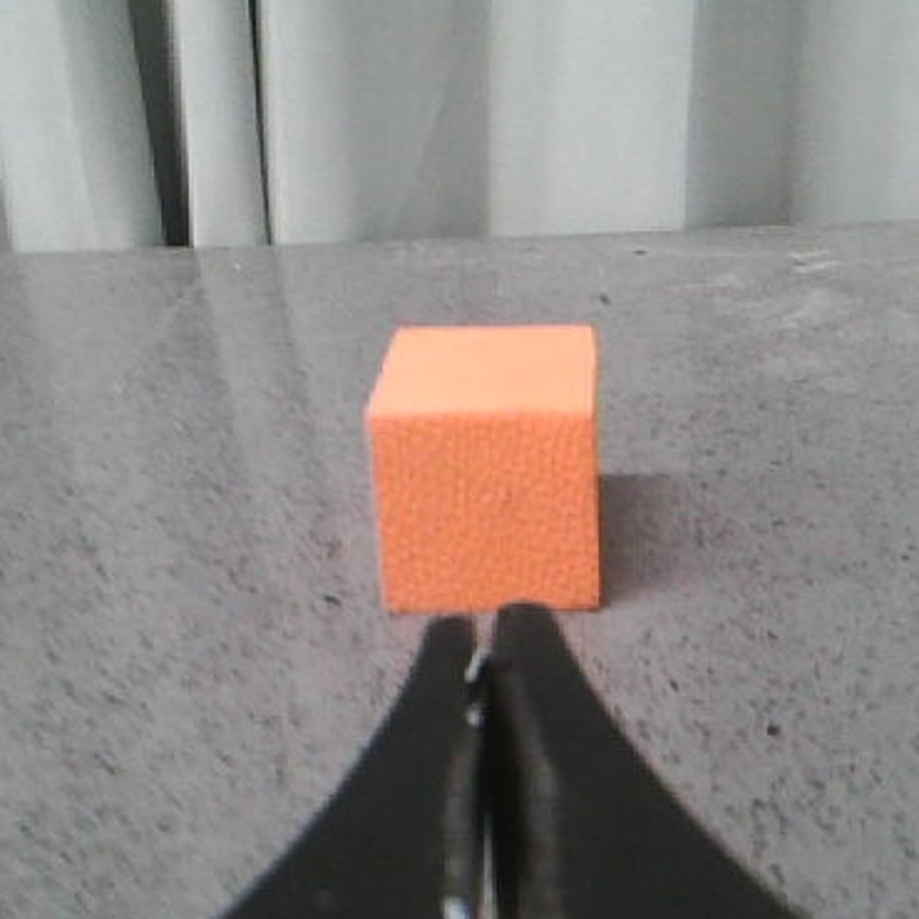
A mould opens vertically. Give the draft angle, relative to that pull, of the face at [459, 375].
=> approx. 90 degrees
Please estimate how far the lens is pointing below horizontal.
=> approx. 26 degrees
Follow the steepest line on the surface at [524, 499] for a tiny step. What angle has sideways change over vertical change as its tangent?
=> approx. 0 degrees
